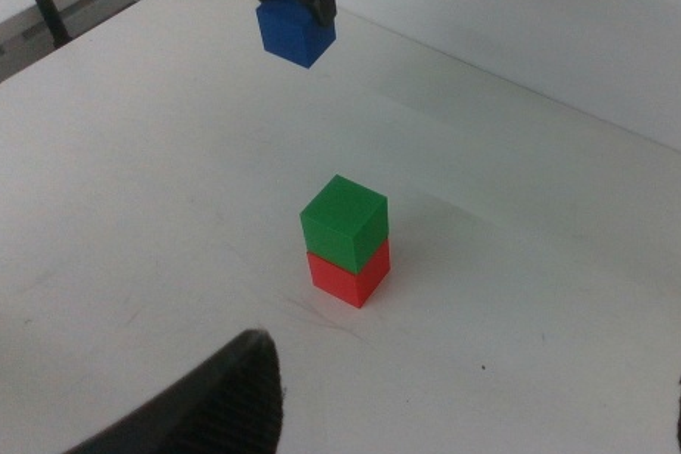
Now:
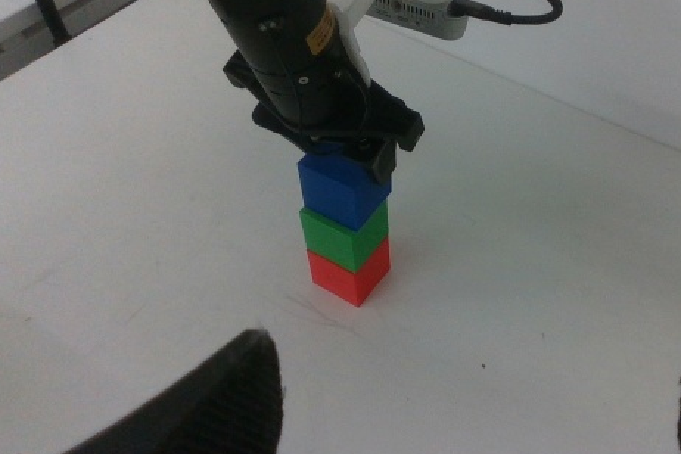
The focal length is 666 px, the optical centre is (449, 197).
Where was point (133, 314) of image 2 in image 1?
[133, 316]
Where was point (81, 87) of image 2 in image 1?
[81, 89]
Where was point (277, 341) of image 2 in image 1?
[277, 342]
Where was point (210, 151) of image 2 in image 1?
[210, 152]
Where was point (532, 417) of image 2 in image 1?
[533, 419]
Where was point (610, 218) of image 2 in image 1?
[611, 220]
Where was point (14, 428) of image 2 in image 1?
[14, 430]
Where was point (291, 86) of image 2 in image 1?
moved
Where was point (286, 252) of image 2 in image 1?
[286, 254]
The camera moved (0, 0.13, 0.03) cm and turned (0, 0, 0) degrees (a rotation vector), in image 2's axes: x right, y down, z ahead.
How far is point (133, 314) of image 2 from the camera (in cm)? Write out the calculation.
In image 1: (133, 316)
Lens distortion: small
Corrected for the turn = (133, 316) rotated by (0, 0, 0) degrees = (133, 316)
Parallax in y = 316 − 314 = 2 px, too small to triangulate
Depth by eye ≈ 57.3 cm
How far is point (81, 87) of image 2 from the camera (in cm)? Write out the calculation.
In image 1: (81, 89)
Lens distortion: small
Corrected for the turn = (81, 89) rotated by (0, 0, 0) degrees = (81, 89)
Parallax in y = 89 − 87 = 2 px, too small to triangulate
Depth by eye ≈ 74.4 cm
